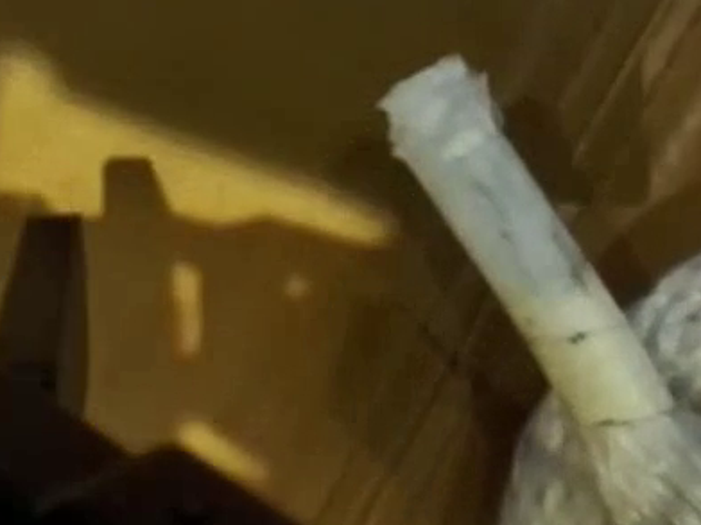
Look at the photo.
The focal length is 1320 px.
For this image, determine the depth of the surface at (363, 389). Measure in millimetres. approximately 205 millimetres
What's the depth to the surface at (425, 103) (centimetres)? approximately 18.9 centimetres
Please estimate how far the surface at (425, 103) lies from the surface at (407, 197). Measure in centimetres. approximately 1.7 centimetres
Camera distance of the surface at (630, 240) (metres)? approximately 0.201 metres
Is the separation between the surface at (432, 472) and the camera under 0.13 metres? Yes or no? no
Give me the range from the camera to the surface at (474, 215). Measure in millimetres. approximately 189 millimetres
